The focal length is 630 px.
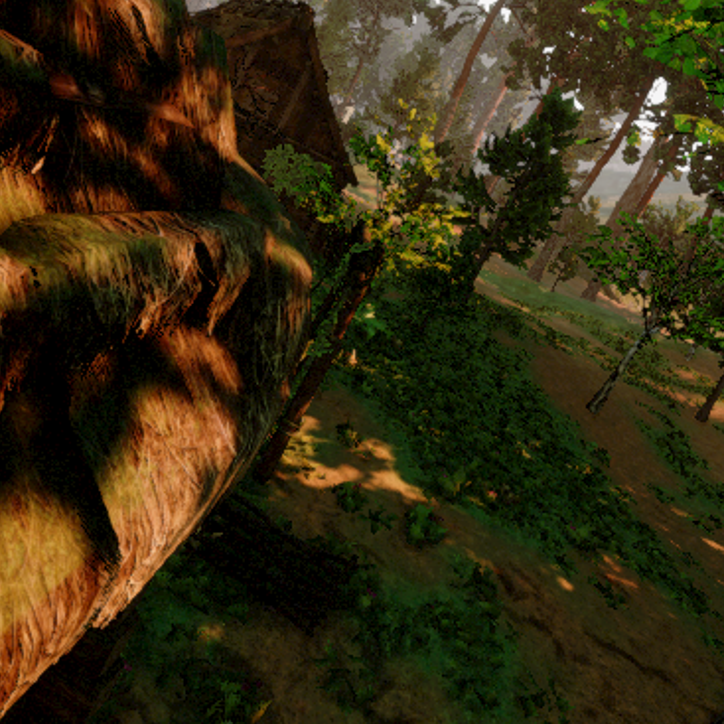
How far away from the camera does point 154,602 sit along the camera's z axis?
7343 millimetres

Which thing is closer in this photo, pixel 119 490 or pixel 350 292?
pixel 119 490

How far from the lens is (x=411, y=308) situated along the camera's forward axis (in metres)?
21.1

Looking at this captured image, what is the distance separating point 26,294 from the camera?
1689 mm

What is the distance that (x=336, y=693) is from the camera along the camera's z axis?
7.61 metres

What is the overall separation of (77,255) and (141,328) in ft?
1.70

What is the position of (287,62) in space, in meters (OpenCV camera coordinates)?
(-2.66, -10.74, 21.25)

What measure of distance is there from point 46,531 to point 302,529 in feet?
25.2

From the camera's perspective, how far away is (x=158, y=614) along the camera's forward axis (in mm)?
7262

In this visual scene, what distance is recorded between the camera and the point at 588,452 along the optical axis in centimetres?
1822

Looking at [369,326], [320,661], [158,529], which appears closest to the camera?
[158,529]

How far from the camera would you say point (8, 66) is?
1749mm

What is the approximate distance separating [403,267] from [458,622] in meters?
19.4

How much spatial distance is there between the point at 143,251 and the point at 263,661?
21.1 feet

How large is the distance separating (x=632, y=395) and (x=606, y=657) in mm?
16941

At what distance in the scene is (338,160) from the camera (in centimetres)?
2388

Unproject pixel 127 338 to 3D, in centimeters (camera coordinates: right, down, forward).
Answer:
(-81, -10, 228)

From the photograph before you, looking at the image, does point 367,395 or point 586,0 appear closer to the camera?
point 367,395

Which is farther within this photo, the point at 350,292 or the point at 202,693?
the point at 350,292

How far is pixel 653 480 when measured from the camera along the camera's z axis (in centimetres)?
1885

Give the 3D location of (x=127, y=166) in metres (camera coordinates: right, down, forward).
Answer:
(-0.92, -0.79, 2.47)

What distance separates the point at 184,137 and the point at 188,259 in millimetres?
945

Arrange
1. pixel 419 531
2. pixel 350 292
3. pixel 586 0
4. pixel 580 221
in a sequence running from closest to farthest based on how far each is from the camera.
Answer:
pixel 350 292 < pixel 419 531 < pixel 586 0 < pixel 580 221
